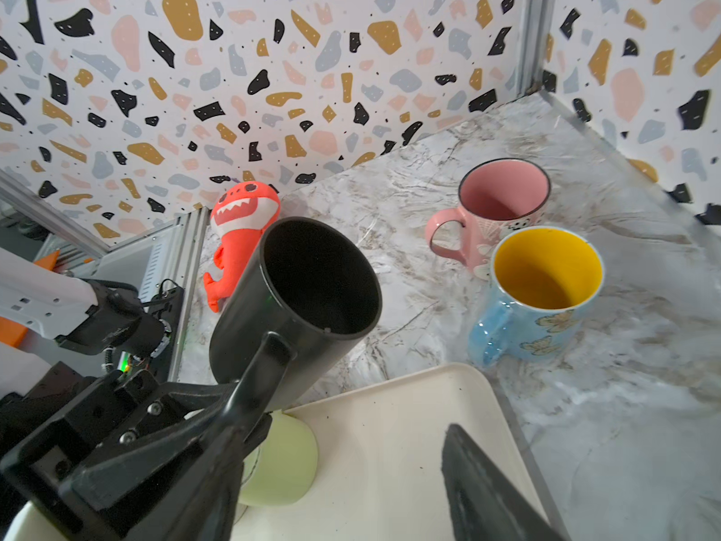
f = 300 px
The range from the camera to the spot at pixel [249, 314] is 15.7cm.
Out of the spot at pixel [24, 93] and the spot at pixel [637, 26], closest to the camera is the spot at pixel [637, 26].
Weighing the spot at pixel [376, 34] against the spot at pixel [587, 195] for camera distance, the nearer is the spot at pixel [587, 195].
